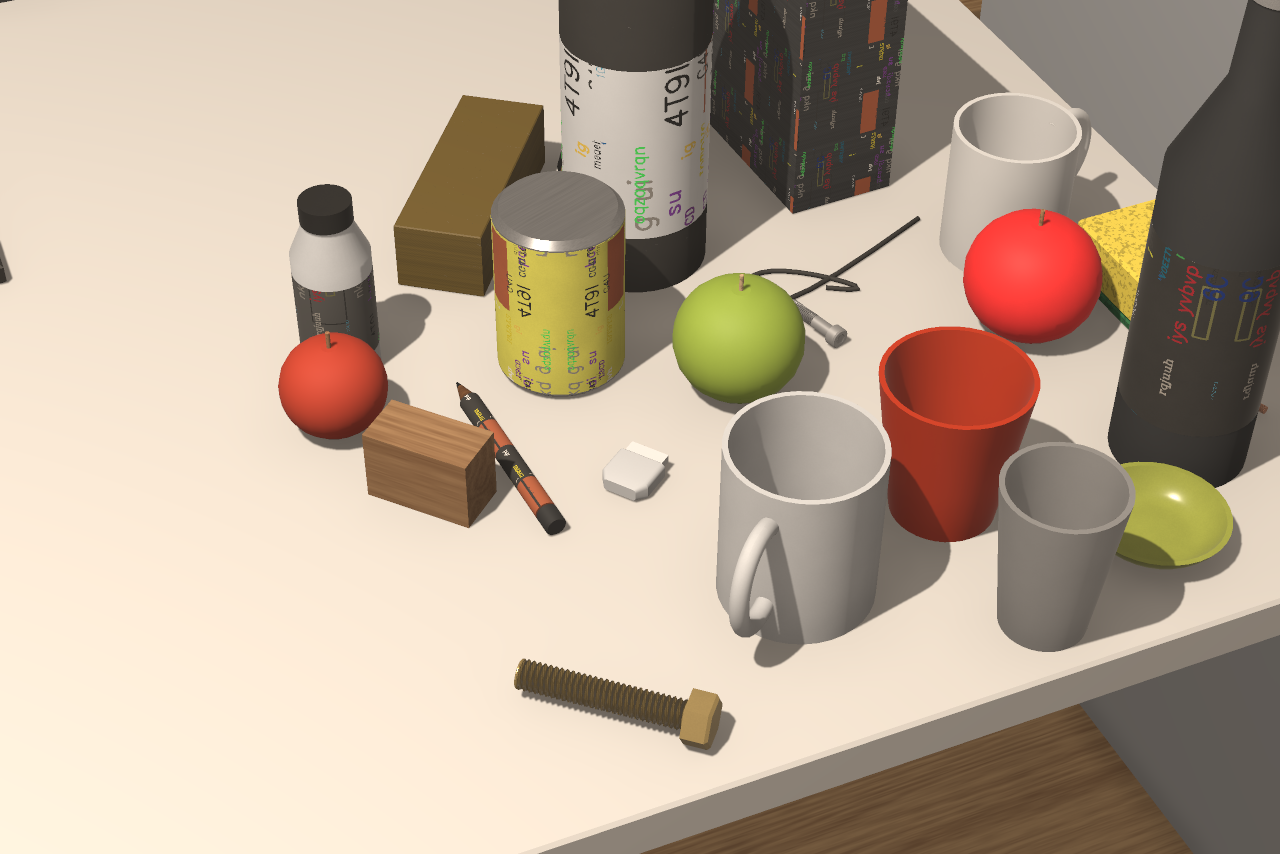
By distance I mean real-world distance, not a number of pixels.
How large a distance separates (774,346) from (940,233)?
20.7 cm

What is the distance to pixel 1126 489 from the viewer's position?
1027 mm

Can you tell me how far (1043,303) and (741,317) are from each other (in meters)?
0.18

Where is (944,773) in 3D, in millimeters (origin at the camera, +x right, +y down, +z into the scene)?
(293, 334, 2048)

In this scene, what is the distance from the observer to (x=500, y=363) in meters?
1.22

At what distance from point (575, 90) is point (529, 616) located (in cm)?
31.6

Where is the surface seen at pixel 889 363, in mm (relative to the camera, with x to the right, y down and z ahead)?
(130, -33, 1104)

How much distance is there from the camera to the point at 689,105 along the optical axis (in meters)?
1.21

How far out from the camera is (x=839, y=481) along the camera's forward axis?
109.7 cm

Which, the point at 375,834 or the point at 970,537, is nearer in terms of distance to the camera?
the point at 375,834

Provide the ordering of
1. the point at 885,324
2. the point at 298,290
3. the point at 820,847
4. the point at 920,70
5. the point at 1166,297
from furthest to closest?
the point at 820,847, the point at 920,70, the point at 885,324, the point at 298,290, the point at 1166,297

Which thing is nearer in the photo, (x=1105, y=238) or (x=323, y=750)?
(x=323, y=750)

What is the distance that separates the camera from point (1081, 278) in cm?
120.8

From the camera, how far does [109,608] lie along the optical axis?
108.7cm

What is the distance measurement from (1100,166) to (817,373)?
291 millimetres

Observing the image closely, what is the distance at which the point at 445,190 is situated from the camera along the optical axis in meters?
1.29

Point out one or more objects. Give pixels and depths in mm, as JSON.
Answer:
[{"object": "bowl", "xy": [1173, 518], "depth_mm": 1136}, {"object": "mug", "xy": [1009, 181], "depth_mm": 1249}]

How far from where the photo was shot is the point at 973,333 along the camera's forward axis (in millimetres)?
1117
